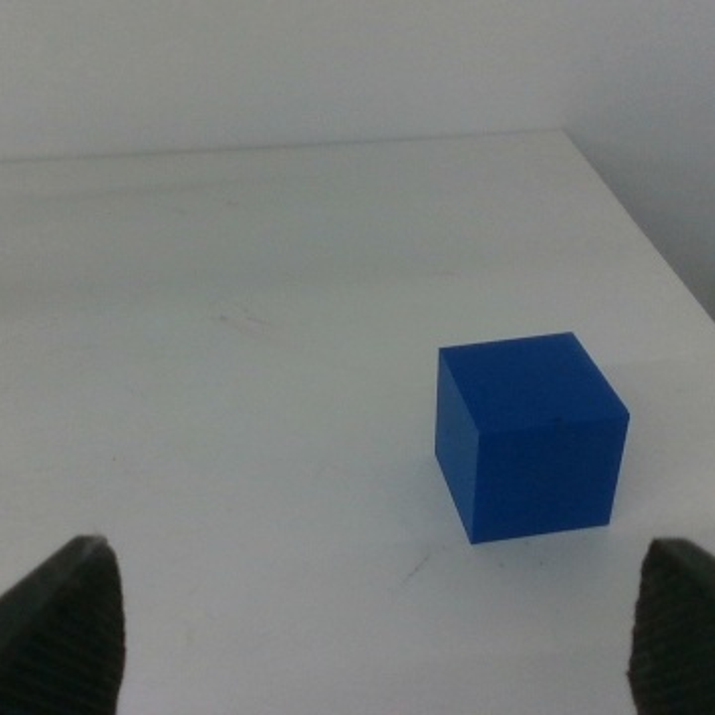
Operator: 10 centimeters forward along the gripper axis — would that still leave it short of the blue cube?
Robot: Yes
Operator: How far do the fingertips need to slide left or right to match up with the blue cube? A rough figure will do.
Robot: 5 centimeters to the right
